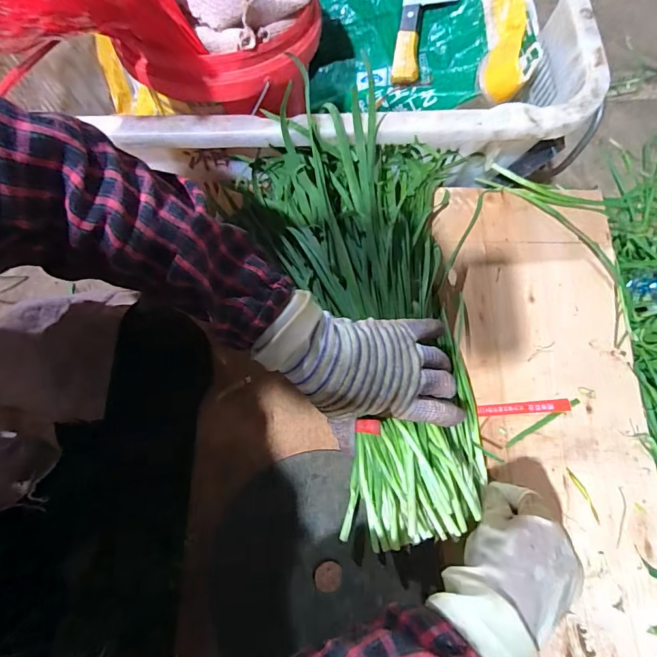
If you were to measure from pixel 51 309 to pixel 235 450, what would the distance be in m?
0.21

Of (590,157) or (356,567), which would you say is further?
(590,157)

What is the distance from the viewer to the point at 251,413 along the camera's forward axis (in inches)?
16.19

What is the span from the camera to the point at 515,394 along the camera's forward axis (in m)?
0.42

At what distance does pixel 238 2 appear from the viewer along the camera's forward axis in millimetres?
347

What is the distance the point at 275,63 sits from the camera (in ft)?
1.24

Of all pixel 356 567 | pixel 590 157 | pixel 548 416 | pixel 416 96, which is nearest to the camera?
pixel 356 567

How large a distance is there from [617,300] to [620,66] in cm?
72.6

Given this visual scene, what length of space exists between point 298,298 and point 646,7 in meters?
1.13

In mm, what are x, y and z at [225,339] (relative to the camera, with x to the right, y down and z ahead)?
(-77, 8, 303)

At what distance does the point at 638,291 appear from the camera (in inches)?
19.65

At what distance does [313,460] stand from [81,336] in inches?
9.37

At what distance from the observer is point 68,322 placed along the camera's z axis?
34.7cm

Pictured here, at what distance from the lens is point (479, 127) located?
390 millimetres

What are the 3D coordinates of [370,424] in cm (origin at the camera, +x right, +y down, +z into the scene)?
(3.6, 8.1, 34.0)

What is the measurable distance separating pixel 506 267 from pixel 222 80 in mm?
349

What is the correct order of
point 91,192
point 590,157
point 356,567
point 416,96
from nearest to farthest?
point 91,192 → point 356,567 → point 416,96 → point 590,157

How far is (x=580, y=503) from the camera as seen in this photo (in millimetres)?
389

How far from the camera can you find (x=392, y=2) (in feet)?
1.60

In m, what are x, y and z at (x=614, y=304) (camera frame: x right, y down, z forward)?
(0.314, -0.027, 0.443)

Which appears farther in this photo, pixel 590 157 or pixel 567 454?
pixel 590 157

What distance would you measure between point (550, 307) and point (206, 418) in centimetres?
38.7

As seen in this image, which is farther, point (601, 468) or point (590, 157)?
point (590, 157)
